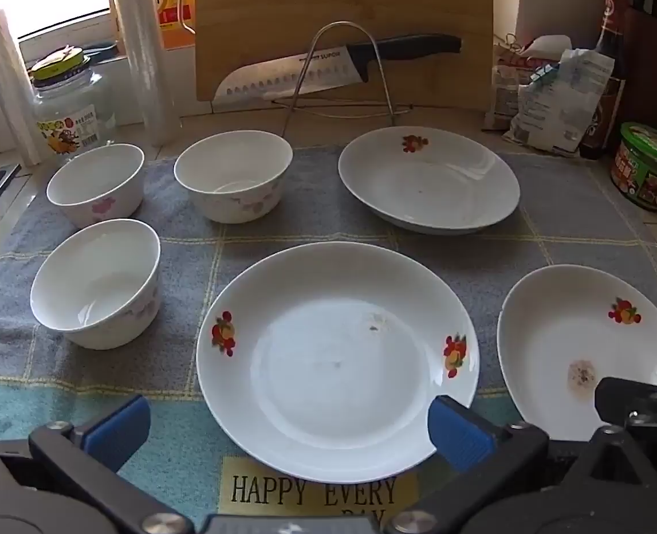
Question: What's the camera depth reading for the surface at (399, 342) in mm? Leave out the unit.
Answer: 295

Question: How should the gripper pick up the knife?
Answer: Grip it by the black handle and keep the blade away from people and the dishes.

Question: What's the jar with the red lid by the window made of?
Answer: Clear, but its lid is yellow-green and black.

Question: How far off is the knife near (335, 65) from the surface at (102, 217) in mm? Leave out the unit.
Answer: 298

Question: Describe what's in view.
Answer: White bowls and floral-decorated plates sit on a grey and teal cloth, with a knife, a wire stand, a wooden board, a jar and some packages behind them and gripper jaws in the foreground.

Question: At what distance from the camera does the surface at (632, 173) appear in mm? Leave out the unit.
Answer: 425

